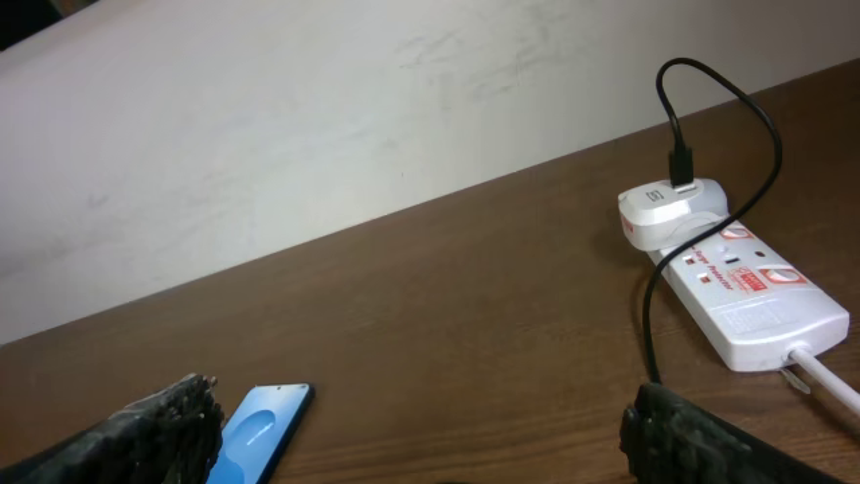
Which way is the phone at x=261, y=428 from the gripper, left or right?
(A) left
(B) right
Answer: A
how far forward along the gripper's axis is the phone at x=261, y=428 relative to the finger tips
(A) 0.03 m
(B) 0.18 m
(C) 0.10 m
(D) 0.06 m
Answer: B
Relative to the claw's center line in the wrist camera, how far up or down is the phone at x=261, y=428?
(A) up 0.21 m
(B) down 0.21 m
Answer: B
